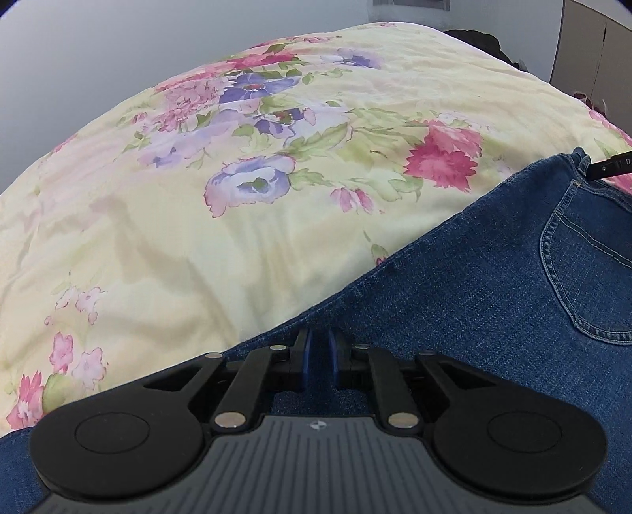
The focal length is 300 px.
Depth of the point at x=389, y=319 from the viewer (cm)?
Approximately 14.7 cm.
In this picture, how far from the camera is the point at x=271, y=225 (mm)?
Approximately 196 mm.
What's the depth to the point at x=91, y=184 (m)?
Approximately 0.273 m.
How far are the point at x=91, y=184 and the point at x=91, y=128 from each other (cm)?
Approximately 25.8 cm.
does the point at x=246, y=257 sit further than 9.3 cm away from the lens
Yes.
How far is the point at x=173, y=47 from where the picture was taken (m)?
Approximately 1.050 m.
